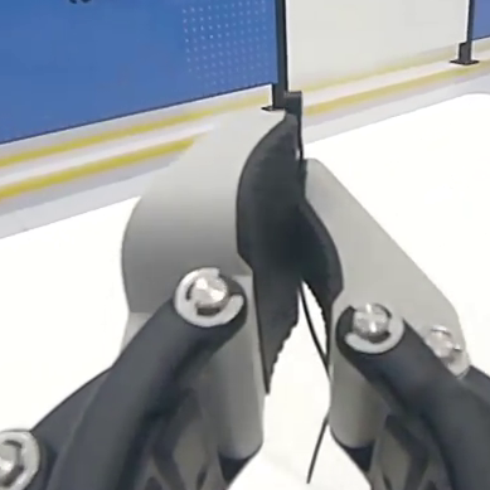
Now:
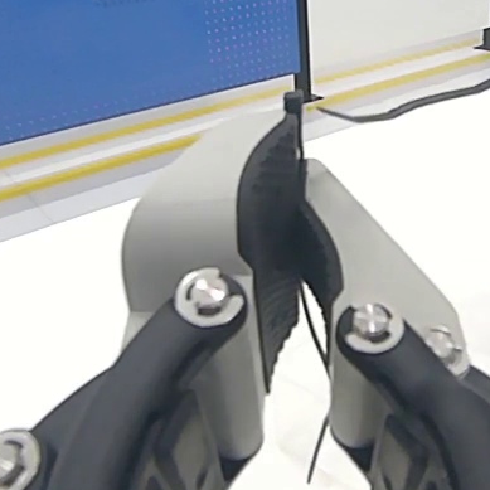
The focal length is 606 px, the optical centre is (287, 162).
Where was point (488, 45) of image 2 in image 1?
[463, 60]
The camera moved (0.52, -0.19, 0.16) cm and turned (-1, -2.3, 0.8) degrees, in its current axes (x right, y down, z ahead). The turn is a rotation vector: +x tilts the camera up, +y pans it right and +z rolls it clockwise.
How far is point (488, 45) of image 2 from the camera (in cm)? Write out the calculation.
Same point in image 1: (463, 60)
Lens distortion: small
With the camera's turn undone = (463, 60) rotated by (1, 2.3, -0.8) degrees = (489, 45)
Shift in x = 489 - 488 = 1 px, too small to triangulate
Depth ≈ 338.6 cm
